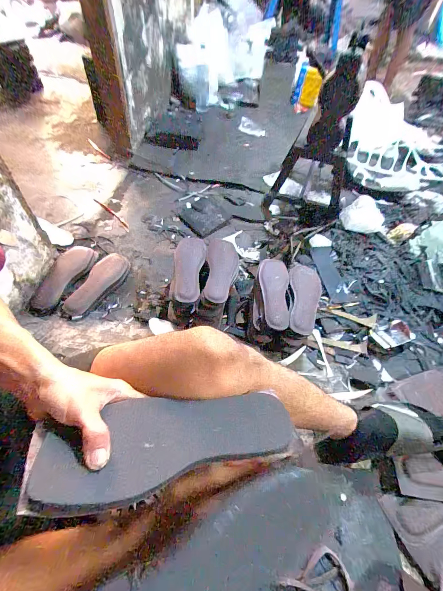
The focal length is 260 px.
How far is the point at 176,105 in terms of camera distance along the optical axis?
1.768m

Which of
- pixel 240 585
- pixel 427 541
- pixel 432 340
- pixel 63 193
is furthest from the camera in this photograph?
pixel 63 193

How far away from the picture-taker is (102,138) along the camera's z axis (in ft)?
4.850

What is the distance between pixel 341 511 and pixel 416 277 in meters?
0.742

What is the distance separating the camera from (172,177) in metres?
1.243

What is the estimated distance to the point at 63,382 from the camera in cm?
26.6

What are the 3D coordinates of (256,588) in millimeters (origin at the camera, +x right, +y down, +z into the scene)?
(57, 471, 418)

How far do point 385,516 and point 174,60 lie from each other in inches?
98.85

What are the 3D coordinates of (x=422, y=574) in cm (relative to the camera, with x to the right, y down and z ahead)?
(34.1, 47.1, 44.0)

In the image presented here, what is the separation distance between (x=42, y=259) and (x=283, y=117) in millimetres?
1928

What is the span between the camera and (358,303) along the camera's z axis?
81.2 centimetres

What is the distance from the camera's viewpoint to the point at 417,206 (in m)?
1.190

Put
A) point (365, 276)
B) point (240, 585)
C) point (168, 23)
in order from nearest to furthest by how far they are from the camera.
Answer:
point (240, 585), point (365, 276), point (168, 23)

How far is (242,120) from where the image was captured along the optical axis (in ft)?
5.451

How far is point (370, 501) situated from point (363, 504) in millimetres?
17

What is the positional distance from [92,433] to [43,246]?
28.82 inches

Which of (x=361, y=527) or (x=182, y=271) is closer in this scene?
(x=361, y=527)

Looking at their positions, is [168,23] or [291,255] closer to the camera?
[291,255]

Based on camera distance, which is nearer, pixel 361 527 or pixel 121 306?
pixel 361 527

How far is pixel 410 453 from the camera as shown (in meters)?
0.527

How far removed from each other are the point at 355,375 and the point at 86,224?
41.71 inches

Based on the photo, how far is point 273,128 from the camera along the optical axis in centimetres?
212.2

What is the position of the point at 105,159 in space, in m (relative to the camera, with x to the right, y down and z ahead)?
(-0.577, -0.674, 1.288)
